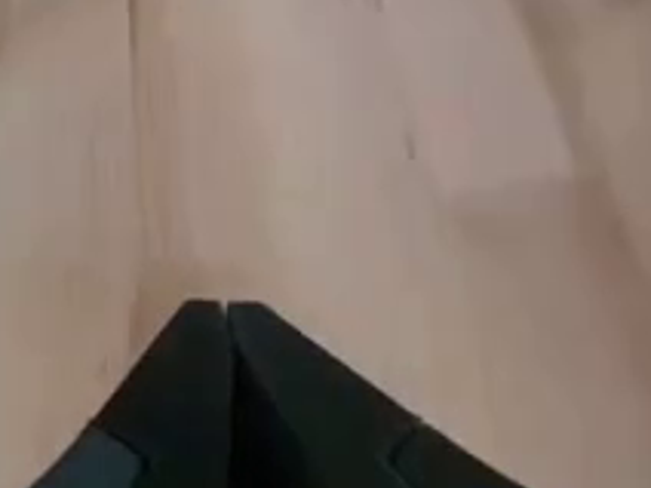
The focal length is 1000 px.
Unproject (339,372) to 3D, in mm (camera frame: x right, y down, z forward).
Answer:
(1, 11, 90)

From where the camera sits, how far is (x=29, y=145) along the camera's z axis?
32.2 cm

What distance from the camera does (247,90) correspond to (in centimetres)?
33.6

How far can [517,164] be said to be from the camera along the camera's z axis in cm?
31.4

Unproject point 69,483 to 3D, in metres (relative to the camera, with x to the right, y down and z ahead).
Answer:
(-0.017, 0.016, 0.065)

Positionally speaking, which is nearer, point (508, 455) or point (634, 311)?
point (508, 455)

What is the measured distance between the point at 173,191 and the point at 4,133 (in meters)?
0.067

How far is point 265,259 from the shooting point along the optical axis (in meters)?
0.292

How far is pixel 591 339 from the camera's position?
276 mm

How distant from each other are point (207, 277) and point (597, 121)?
0.131 metres

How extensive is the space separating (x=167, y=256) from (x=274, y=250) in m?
0.032

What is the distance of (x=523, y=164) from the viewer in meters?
0.313

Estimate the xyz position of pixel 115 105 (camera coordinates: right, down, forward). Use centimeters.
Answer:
(-7.2, -4.7, 33.3)

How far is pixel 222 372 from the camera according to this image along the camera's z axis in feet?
0.284

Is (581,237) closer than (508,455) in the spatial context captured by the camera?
No

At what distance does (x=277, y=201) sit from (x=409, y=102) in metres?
0.058

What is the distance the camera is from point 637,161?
1.030ft

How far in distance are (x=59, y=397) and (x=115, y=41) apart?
0.147m

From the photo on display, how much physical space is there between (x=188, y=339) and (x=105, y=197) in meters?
0.221

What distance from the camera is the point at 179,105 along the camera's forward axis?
333 millimetres
